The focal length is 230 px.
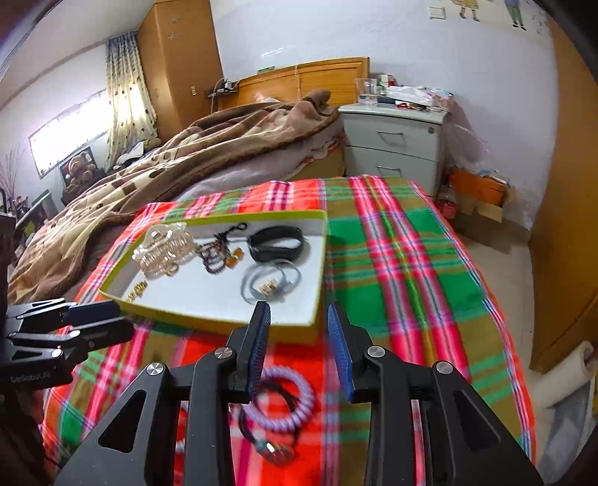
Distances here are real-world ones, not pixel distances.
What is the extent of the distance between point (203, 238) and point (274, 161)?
0.458 m

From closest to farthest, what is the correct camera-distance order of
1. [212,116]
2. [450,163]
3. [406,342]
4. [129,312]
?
[406,342] → [129,312] → [450,163] → [212,116]

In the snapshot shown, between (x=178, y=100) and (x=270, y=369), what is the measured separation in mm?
2166

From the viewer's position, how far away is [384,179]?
37.8cm

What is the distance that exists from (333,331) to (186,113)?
2.170 m

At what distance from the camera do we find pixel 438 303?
7.15 inches

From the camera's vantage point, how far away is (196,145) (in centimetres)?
97.0

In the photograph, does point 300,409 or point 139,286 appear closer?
point 300,409

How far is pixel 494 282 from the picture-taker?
69.9 cm

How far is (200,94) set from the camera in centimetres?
157.3

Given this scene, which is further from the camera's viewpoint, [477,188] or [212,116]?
[212,116]

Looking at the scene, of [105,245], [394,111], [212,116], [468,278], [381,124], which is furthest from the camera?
[212,116]

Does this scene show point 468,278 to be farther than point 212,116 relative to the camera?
No

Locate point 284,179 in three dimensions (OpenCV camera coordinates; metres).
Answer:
(-0.042, -0.239, 0.747)

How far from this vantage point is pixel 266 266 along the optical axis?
25.0cm

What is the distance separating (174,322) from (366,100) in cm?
91.6

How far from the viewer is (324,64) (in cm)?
99.8

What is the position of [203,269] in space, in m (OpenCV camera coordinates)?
(-0.113, 0.022, 0.262)

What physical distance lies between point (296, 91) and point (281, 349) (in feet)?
4.987

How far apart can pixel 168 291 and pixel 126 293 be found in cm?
8.1

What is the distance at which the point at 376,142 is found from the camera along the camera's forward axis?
2.520 ft

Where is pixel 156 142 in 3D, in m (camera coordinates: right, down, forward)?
(-1.490, -1.138, 1.897)

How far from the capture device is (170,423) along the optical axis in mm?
51
